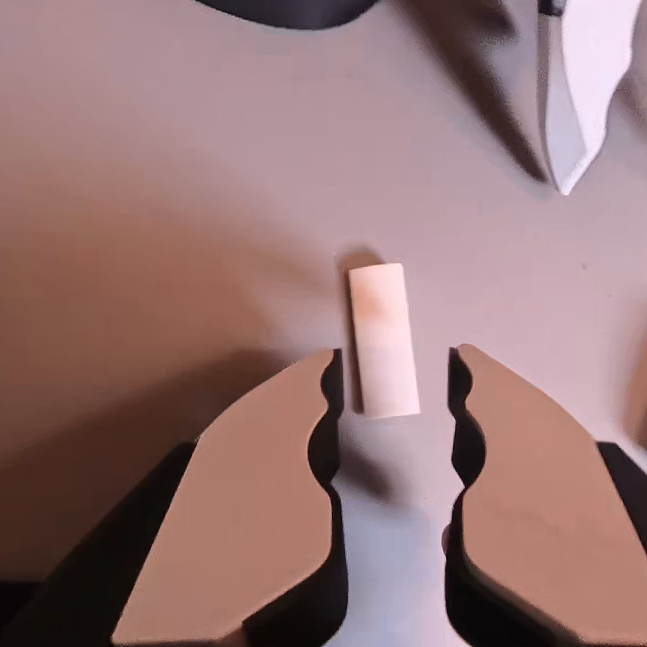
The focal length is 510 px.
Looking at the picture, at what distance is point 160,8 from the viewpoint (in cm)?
18.8

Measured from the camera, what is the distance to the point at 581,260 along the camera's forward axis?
0.594 ft

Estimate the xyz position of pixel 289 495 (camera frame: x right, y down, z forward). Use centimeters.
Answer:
(-0.5, 2.8, 8.1)

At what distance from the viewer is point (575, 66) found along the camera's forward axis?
151mm

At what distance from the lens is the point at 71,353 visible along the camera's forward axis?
0.512 ft

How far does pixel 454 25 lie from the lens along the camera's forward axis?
201 millimetres

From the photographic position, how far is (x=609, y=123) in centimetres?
19.8

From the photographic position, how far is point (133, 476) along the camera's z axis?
0.487 feet

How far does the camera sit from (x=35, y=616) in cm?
6.7

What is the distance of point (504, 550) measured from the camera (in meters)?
0.067
